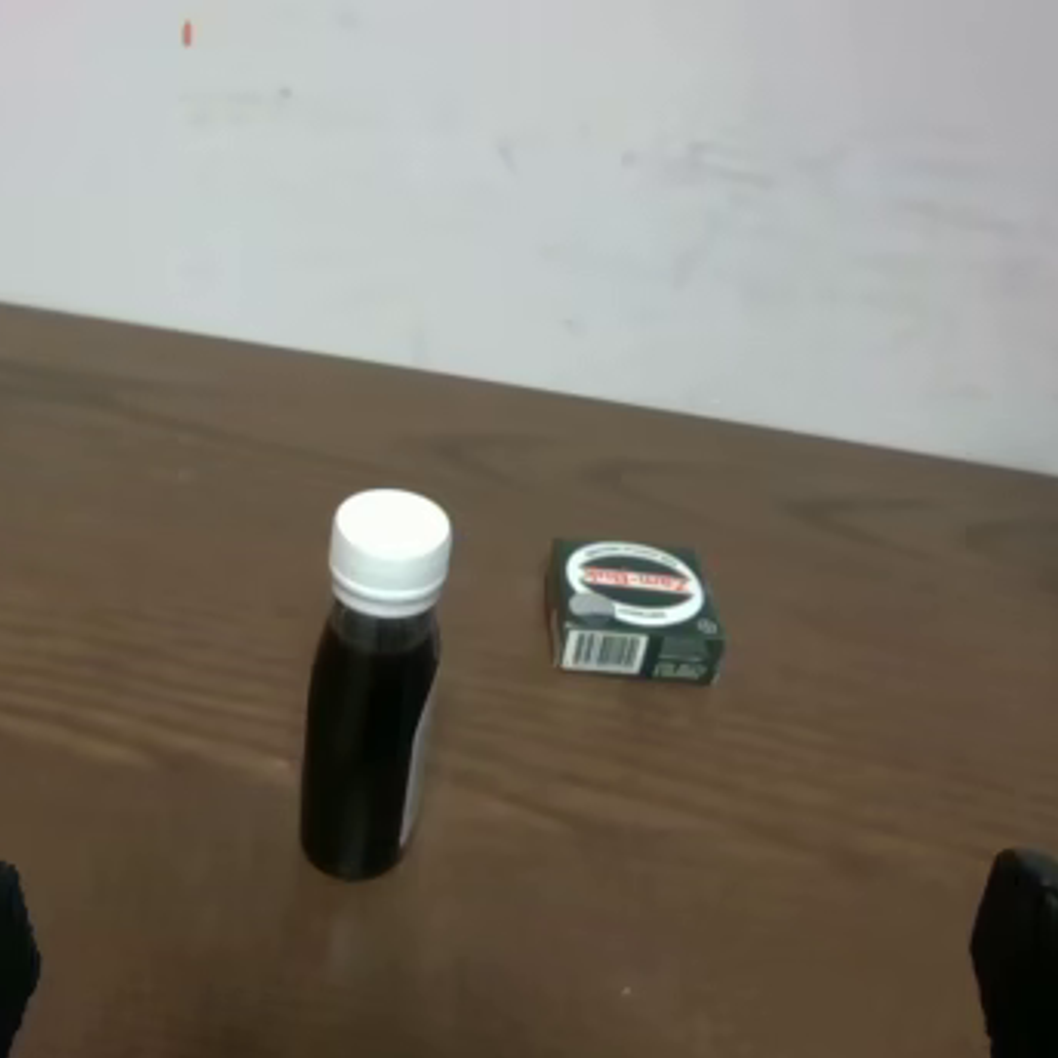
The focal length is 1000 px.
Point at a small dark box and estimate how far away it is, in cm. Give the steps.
Position in the image: (635, 619)
Edge pixels: (548, 601), (717, 618)
Apparent size = √((717 − 548)² + (618 − 601)²) = 170 px
Physical size ≈ 6.5 cm
Depth = focal length × physical size / apparent size = 1000 × 6.5 / 170 = 38.2 cm
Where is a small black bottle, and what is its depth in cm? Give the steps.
Position in the image: (373, 675)
Edge pixels: (311, 675), (433, 693)
Apparent size = √((433 − 311)² + (693 − 675)²) = 123 px
Physical size ≈ 3.2 cm
Depth = focal length × physical size / apparent size = 1000 × 3.2 / 123 = 26.0 cm
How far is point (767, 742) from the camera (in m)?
0.37
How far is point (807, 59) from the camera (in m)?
0.50
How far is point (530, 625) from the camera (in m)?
0.41
